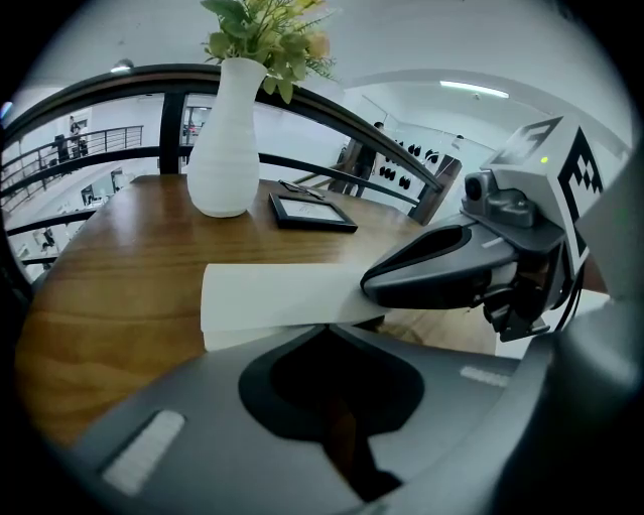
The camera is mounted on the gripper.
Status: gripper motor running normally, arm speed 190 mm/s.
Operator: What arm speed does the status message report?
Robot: 190 mm/s
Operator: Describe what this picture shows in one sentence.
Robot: Two grippers handle a folded white paper on a wooden table, with a white vase of flowers and a small dark frame behind it, next to a railing in a bright indoor space.
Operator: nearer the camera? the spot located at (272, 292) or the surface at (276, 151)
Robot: The spot located at (272, 292).
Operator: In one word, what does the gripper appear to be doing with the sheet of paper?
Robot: folding
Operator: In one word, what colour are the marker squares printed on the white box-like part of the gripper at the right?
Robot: black
